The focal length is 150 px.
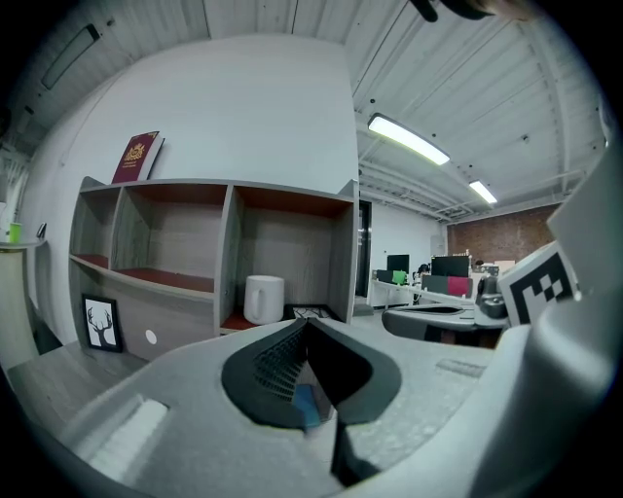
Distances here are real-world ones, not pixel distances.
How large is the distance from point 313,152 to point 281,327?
1.610 ft

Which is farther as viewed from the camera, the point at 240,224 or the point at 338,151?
the point at 338,151

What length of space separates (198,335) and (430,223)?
549.7 cm

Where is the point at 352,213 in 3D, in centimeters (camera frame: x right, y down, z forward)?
(8.9, -7.1, 29.5)

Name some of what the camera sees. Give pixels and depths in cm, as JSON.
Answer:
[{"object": "cup", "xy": [264, 298], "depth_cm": 26.6}]

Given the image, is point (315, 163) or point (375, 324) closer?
point (315, 163)

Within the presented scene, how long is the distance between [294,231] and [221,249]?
20.1 centimetres

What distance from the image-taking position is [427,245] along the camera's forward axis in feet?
12.27

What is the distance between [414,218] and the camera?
3.69 meters

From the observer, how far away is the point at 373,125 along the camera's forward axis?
1.12 metres

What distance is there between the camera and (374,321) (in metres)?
2.45

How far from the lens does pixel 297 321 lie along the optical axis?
0.10 m

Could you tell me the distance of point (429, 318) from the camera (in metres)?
0.10

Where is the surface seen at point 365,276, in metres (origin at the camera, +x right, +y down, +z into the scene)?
(1.303, 0.686, 3.299)

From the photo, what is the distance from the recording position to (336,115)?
458 millimetres

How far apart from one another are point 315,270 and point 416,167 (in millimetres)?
2988

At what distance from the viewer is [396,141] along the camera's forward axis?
1.25 metres
